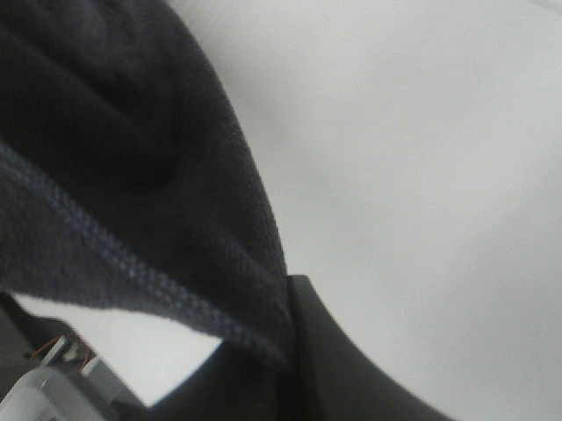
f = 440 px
Between point (230, 403) and point (265, 18), the one closer to the camera is point (230, 403).
From the camera's viewpoint, the farther of point (253, 353) and point (486, 92) is point (486, 92).
Point (230, 403) and point (473, 337) are 16 inches apart.
Of point (239, 345) and point (169, 373), the more remote from the camera is point (169, 373).
The distance between the camera and point (473, 337) comes out to 16 inches.
Point (265, 18) and point (486, 92) sit about 10 inches from each other.
Point (169, 373) and point (253, 353) sit about 16 inches from each other.
